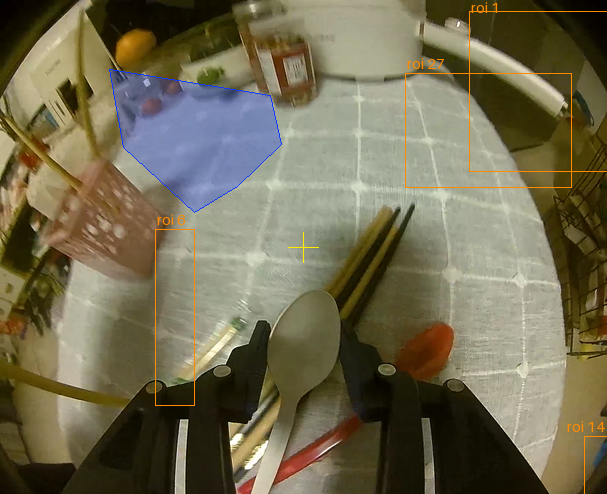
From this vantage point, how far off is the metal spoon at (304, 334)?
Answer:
11.0 centimetres.
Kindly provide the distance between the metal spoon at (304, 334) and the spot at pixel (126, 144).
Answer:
44.9 centimetres.
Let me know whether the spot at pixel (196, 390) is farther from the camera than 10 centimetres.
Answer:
No.
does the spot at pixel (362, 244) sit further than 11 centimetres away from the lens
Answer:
Yes.
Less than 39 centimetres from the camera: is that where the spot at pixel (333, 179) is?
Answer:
Yes.
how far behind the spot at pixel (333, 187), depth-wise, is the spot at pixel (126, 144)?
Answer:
10.4 centimetres.
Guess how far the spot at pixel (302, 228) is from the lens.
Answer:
17.4 centimetres.
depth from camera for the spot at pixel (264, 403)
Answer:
13.1 centimetres.
